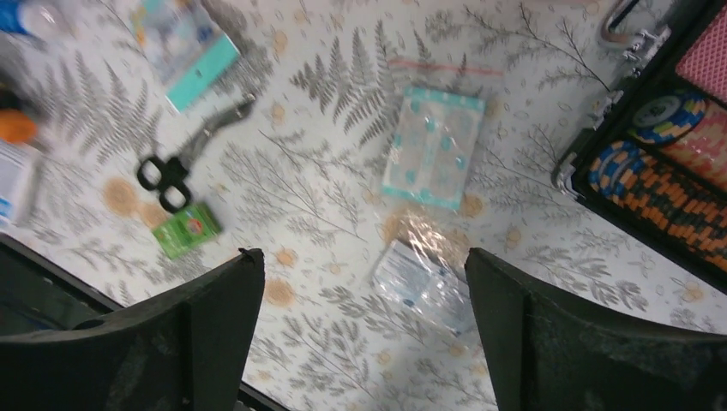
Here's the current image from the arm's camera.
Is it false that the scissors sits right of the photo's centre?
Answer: yes
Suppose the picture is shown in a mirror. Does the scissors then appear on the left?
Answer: no
